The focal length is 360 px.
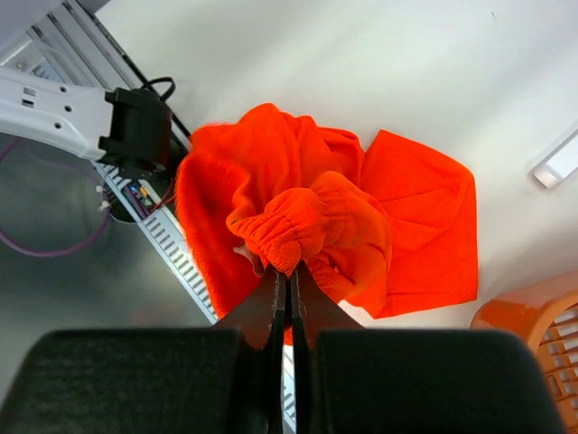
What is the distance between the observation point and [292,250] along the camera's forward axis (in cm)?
13.4

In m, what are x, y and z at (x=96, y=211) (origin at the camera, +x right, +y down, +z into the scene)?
(-0.278, -0.014, 0.497)

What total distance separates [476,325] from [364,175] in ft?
0.742

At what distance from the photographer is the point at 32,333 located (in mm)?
482

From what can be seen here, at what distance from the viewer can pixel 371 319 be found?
1.483 ft

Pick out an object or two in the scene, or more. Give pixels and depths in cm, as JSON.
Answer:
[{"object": "white table", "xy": [361, 64], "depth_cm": 49.4}, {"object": "shorts", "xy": [398, 207], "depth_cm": 44.6}]

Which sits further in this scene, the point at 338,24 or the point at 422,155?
the point at 338,24

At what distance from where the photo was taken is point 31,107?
0.303 metres

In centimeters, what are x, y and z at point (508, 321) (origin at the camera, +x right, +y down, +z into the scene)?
(21.0, 9.8, 34.0)

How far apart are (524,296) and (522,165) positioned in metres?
0.182

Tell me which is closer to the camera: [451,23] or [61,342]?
[61,342]

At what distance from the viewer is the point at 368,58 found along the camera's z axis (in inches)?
19.46

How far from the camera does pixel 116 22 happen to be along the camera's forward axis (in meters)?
0.532

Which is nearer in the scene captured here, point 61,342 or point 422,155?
point 61,342

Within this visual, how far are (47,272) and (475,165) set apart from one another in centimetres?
60.4

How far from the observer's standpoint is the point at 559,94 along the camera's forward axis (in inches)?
18.41

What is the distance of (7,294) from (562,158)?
0.764 m

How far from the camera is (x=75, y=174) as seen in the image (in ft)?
1.660
